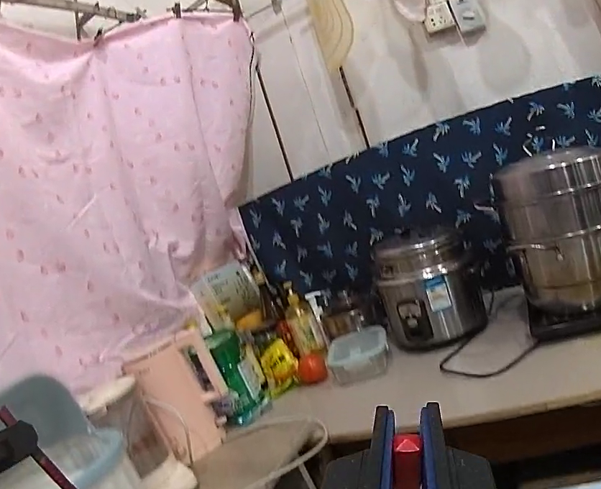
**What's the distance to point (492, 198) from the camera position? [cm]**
113.1 cm

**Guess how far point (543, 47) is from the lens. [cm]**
108.3 cm

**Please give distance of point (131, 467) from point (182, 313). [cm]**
62.9 cm

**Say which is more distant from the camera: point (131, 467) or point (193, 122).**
point (193, 122)

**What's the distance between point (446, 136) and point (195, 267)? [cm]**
80.8 cm

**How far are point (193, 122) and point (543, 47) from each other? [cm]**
104.7 cm

